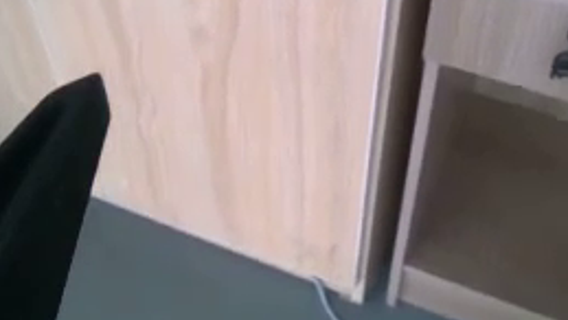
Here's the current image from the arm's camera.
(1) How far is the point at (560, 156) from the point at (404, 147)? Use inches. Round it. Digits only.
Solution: 14
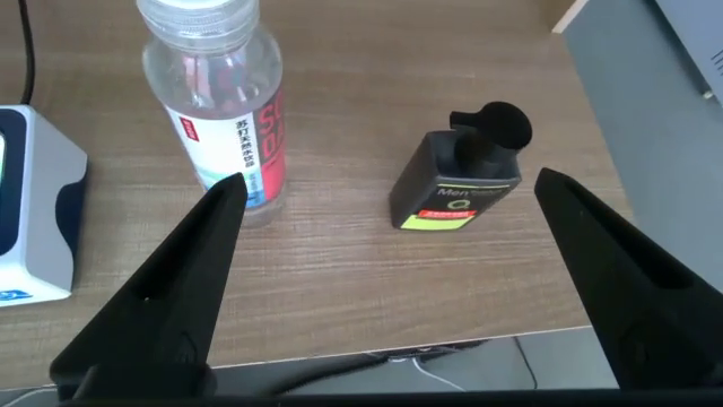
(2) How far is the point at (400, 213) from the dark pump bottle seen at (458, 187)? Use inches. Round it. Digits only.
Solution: 3
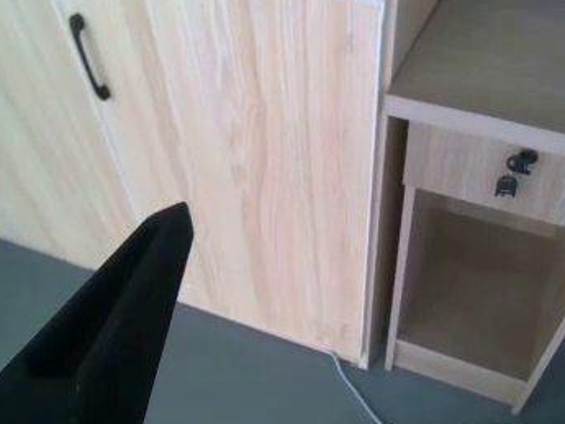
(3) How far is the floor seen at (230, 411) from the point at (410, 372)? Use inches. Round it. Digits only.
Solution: 14
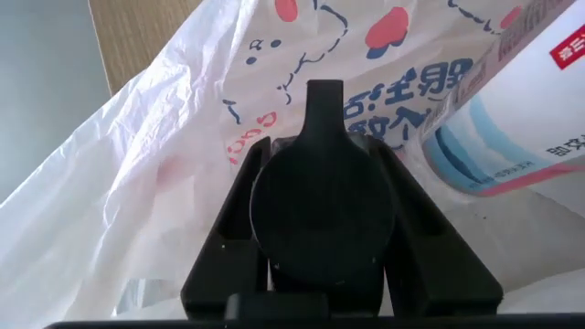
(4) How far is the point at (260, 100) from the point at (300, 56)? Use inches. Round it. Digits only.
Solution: 1
